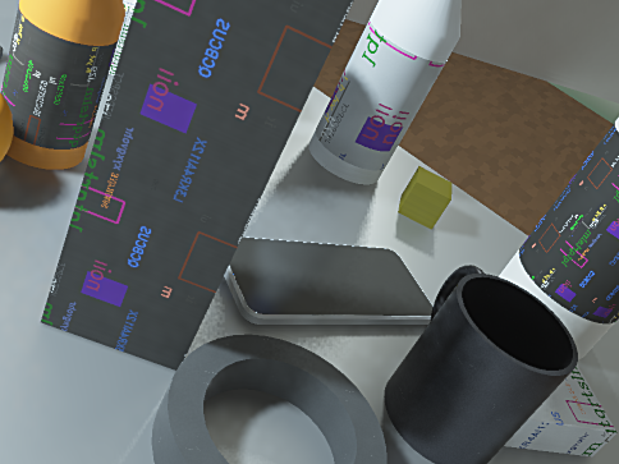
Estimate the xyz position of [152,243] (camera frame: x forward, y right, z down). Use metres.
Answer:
(0.315, -0.068, 0.005)

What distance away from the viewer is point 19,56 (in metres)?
0.404

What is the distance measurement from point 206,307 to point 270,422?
0.231 ft

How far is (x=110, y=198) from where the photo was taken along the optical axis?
30.4 centimetres

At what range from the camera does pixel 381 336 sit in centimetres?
44.9

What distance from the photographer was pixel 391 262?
1.665ft

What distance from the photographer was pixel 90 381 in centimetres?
33.1

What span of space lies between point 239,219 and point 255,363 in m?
0.087

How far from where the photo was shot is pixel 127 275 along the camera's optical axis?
326 millimetres

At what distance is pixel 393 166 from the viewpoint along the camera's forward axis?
65.6cm

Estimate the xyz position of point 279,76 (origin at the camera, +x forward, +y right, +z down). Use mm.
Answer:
(269, -11, -58)

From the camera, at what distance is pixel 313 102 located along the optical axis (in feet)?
2.275

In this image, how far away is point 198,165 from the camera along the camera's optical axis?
0.292m

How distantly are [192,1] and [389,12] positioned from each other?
0.995 ft

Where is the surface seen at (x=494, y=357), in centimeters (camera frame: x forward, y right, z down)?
(34.1, 8.9, 6.1)

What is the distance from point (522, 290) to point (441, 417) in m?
0.087
